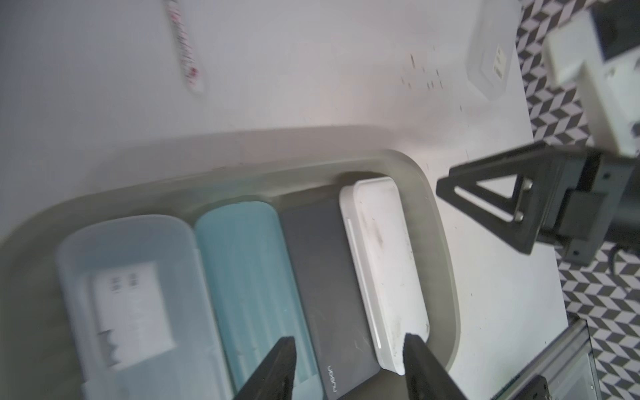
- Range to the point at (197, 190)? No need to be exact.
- 18 cm
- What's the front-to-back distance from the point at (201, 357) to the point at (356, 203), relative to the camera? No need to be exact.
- 7 cm
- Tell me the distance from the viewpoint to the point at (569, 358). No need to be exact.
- 47 cm
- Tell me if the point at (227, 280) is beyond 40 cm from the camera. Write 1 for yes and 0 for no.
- 0
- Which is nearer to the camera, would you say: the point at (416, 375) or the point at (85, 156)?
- The point at (416, 375)
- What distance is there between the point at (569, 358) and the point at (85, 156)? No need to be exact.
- 84 cm
